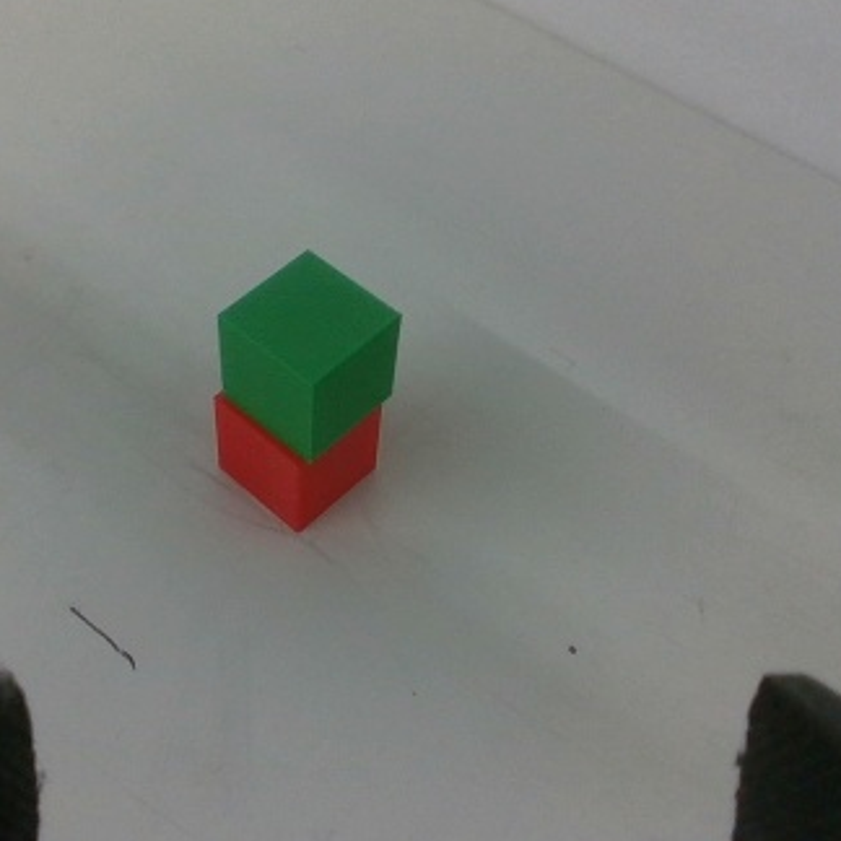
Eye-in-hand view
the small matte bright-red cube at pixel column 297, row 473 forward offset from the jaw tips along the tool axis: 13 inches
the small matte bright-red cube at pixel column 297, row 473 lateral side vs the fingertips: Left
